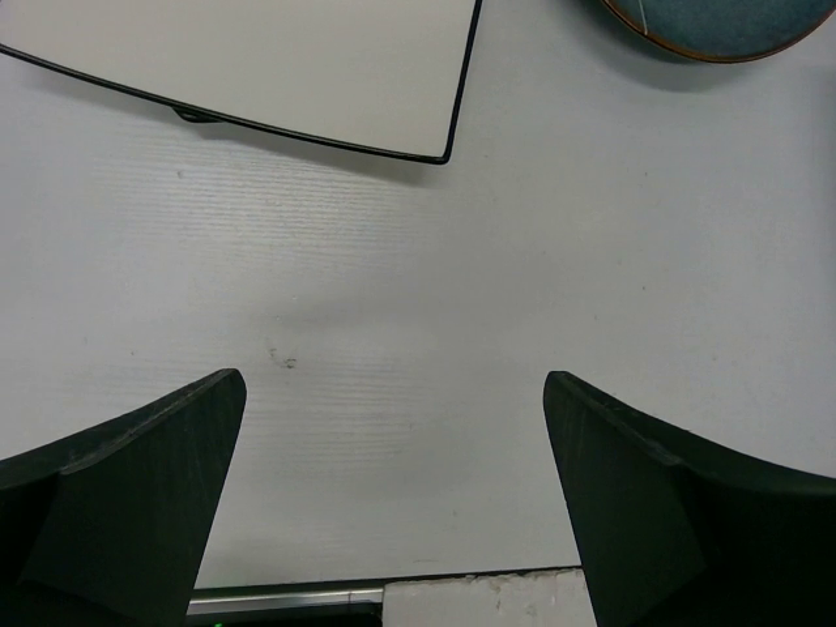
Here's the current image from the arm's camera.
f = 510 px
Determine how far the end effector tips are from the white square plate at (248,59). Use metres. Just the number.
0.186
